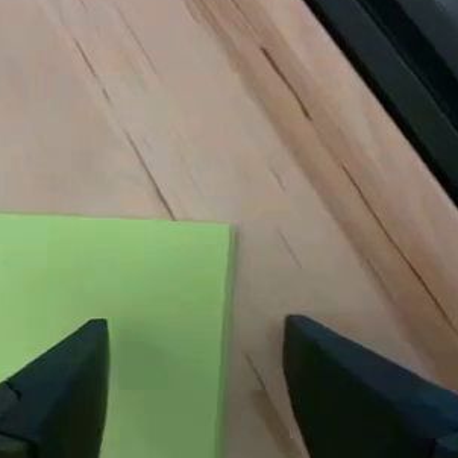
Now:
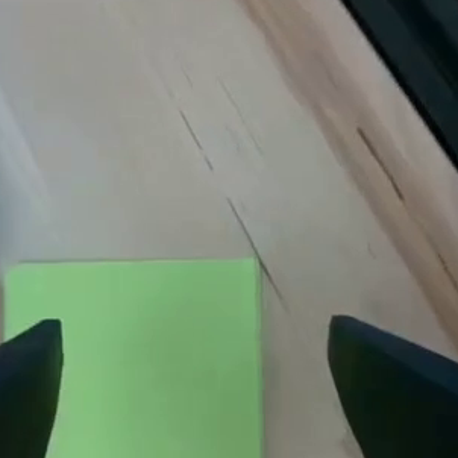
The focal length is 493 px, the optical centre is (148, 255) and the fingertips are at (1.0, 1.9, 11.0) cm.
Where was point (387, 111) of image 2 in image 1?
[290, 25]
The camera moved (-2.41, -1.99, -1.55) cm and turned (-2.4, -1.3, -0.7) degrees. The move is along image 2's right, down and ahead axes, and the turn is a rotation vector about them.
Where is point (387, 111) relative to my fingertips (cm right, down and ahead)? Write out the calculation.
Same point in image 1: (290, 25)
Lens distortion: small
With the camera's turn undone = (290, 25) rotated by (2.4, 1.3, 0.7) degrees = (308, -1)
Parallax in y = -1 - 111 = -112 px
Pixels from centre = -1 - 255 = -256 px
Depth = (focal length × move down - pixels from centre × move ahead) / parallax = (493 × (-1.99) - (-256) × (-1.55)) / (-112) = (-981.07 - 396.8) / (-112) = -1377.87 / (-112) = 12.3 cm
Right of the camera = (x - centre x) × depth / focal length = (387 - 148) × 12.3 / 493 = 6.0 cm
Down from the camera = (y - centre y) × depth / focal length = (111 - 255) × 12.3 / 493 = -3.6 cm
Offset = (right, down, depth) - fingertips = (6.0, -3.6, 12.3) - (1.0, 1.9, 11.0) = (5.0, -5.5, 1.3) cm
Is that point where the fingertips would close? no
